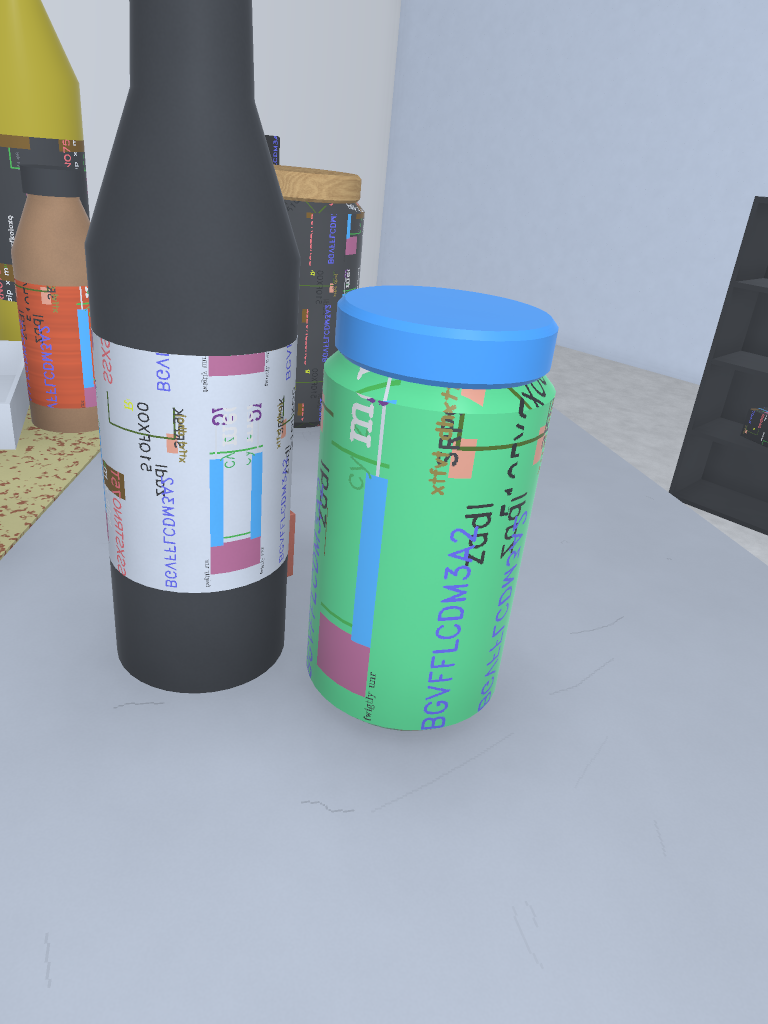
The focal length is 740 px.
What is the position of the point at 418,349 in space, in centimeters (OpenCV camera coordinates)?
(0.9, -4.0, 18.5)

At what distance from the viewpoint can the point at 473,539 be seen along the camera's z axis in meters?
0.206

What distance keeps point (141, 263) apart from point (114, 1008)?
172 mm

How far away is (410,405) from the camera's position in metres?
0.189

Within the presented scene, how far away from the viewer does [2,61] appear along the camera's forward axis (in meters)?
0.478

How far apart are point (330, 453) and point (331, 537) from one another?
26 mm

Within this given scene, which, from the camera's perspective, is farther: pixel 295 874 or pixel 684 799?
pixel 684 799

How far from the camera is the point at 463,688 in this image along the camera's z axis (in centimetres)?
23.3

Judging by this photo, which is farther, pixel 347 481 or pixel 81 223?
pixel 81 223

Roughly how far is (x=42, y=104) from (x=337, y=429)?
437 mm

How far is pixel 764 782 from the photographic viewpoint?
0.777ft

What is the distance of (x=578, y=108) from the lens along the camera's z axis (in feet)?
10.739

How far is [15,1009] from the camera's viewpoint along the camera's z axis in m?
0.157

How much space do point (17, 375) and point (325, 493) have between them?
0.306 meters

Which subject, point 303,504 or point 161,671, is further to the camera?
point 303,504

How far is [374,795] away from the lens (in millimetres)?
217

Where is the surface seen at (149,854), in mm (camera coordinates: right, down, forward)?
(-61, 89, 193)

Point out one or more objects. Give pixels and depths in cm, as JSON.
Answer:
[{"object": "jar", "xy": [424, 498], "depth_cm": 19.8}]
